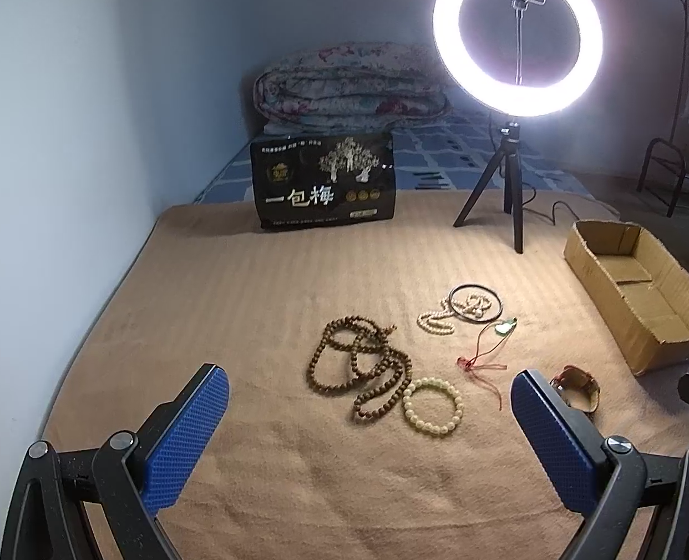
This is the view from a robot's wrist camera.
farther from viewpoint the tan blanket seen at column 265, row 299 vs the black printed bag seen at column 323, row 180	black printed bag
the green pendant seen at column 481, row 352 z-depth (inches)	14
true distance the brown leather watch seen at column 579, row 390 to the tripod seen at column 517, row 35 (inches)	18
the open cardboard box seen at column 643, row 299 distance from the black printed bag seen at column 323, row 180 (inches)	21
